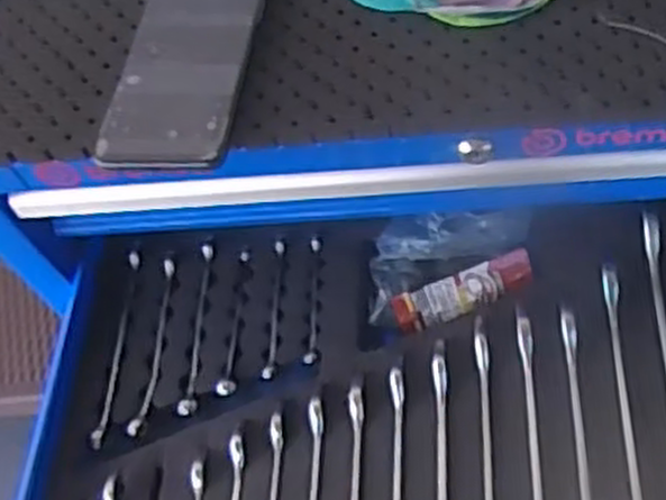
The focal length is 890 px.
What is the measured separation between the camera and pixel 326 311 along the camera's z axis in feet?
2.082

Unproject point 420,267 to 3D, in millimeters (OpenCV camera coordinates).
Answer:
(63, 13, 632)

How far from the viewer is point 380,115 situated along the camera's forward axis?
0.505 metres

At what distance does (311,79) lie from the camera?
1.733 ft

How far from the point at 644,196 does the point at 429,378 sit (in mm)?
192

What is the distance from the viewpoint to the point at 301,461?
57.8 centimetres

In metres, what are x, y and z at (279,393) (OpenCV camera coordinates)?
(-0.034, 0.094, 0.606)

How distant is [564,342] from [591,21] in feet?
0.676

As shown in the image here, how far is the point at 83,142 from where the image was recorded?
537mm

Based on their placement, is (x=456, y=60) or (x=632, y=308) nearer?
(x=456, y=60)

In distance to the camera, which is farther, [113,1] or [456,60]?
[113,1]

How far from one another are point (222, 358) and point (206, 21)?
0.228 metres

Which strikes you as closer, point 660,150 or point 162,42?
point 660,150

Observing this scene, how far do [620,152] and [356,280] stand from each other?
22.2cm

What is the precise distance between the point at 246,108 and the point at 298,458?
222 millimetres

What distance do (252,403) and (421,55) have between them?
0.834 feet

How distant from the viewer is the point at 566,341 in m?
0.569

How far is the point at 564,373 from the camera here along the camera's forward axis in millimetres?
564

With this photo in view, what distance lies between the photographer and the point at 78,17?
0.589 metres

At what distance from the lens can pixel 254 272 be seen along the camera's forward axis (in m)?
0.657

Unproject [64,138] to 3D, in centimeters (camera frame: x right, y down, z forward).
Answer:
(-15.5, -6.6, 54.3)
